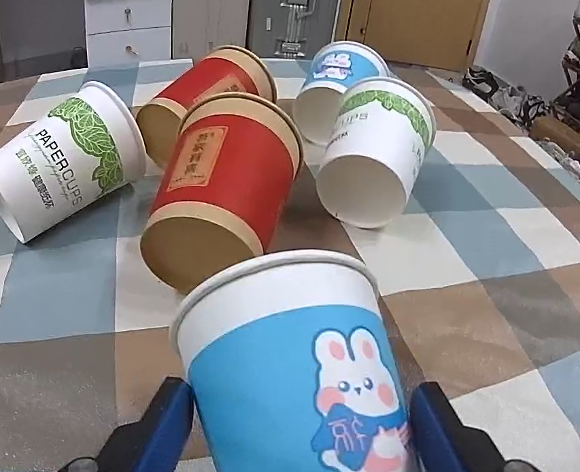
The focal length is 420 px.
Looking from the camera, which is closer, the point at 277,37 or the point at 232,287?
the point at 232,287

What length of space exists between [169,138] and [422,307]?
0.635 feet

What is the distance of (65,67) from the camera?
195.0cm

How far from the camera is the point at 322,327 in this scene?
105 millimetres

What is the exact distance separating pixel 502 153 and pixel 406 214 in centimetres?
19.7

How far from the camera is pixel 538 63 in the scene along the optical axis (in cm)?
209.8

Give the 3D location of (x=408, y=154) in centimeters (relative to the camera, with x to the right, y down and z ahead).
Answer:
(7.1, -5.0, 24.5)

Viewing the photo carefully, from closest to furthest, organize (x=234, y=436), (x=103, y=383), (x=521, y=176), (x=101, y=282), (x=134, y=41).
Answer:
1. (x=234, y=436)
2. (x=103, y=383)
3. (x=101, y=282)
4. (x=521, y=176)
5. (x=134, y=41)

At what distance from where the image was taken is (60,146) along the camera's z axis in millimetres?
213

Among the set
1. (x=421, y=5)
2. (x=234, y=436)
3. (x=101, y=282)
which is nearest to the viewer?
(x=234, y=436)

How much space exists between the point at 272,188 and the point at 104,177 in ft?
0.357

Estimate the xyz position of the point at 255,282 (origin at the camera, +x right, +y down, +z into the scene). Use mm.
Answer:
(-9, 12, 111)

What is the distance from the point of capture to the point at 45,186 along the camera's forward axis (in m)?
0.208

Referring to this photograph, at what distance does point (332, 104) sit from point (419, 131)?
87 mm

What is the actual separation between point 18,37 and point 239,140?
2403 millimetres

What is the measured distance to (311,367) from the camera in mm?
99

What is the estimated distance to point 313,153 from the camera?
33.8cm

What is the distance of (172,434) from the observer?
93 millimetres

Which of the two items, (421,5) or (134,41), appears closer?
(134,41)

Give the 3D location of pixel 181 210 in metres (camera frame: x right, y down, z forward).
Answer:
(-0.046, -0.011, 0.176)

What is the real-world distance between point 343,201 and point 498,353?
13.1 centimetres

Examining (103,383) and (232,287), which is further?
(103,383)

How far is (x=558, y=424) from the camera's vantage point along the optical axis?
16.8 centimetres
